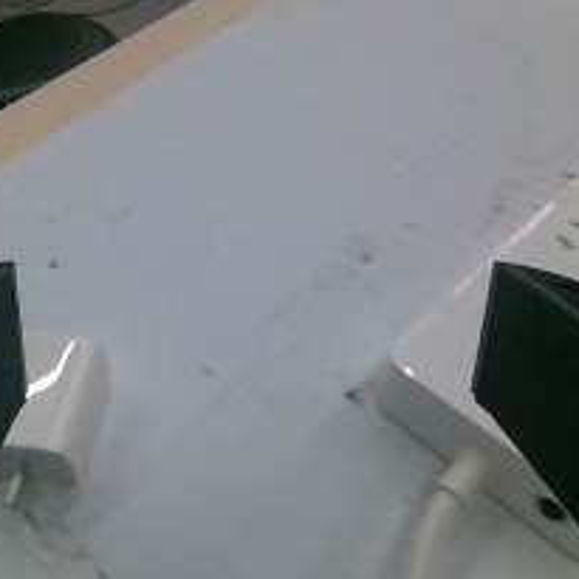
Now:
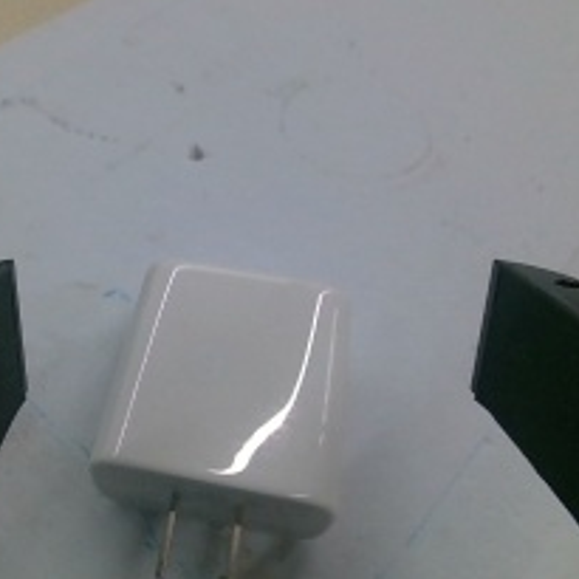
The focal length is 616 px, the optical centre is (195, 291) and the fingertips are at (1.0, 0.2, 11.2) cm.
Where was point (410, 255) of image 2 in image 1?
[177, 315]
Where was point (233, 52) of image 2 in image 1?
[89, 192]
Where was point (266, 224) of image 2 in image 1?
[88, 304]
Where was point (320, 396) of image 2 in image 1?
[63, 396]
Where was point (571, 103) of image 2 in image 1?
[310, 201]
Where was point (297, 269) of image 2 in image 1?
[99, 330]
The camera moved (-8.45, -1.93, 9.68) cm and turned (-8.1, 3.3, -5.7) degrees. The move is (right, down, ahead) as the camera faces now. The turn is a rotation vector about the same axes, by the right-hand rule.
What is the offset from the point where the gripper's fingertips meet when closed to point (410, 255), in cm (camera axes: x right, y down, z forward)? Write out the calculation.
Match in image 1: (177, 315)
Lens distortion: small
Corrected for the turn = (177, 315) rotated by (8.1, -3.3, 5.7) degrees = (143, 224)
Parallax in x = 143 - 410 = -267 px
Pixels from centre = 143 - 195 = -52 px
Depth = (focal length × move right - pixels from centre × move ahead) / parallax = (616 × (-8.45) - (-52) × 9.68) / (-267) = (-5205.2 - (-503.36)) / (-267) = -4701.84 / (-267) = 17.6 cm
Right of the camera = (x - centre x) × depth / focal length = (410 - 195) × 17.6 / 616 = 6.1 cm
Down from the camera = (y - centre y) × depth / focal length = (255 - 291) × 17.6 / 616 = -1.0 cm
From the fingertips = (right, down, depth) - fingertips = (6.1, -1.0, 17.6) - (1.0, 0.2, 11.2) = (5.1, -1.2, 6.4) cm
If I closed now, would that point be between the fingertips? no
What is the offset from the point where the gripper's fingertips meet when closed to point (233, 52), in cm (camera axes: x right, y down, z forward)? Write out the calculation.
Match in image 1: (89, 192)
Lens distortion: small
Corrected for the turn = (89, 192) rotated by (8.1, -3.3, 5.7) degrees = (63, 86)
Parallax in x = 63 - 233 = -170 px
Pixels from centre = 63 - 195 = -132 px
Depth = (focal length × move right - pixels from centre × move ahead) / parallax = (616 × (-8.45) - (-132) × 9.68) / (-170) = (-5205.2 - (-1277.76)) / (-170) = -3927.44 / (-170) = 23.1 cm
Right of the camera = (x - centre x) × depth / focal length = (233 - 195) × 23.1 / 616 = 1.4 cm
Down from the camera = (y - centre y) × depth / focal length = (52 - 291) × 23.1 / 616 = -9.0 cm
From the fingertips = (right, down, depth) - fingertips = (1.4, -9.0, 23.1) - (1.0, 0.2, 11.2) = (0.4, -9.2, 11.9) cm
If I closed now, would that point be between the fingertips? no
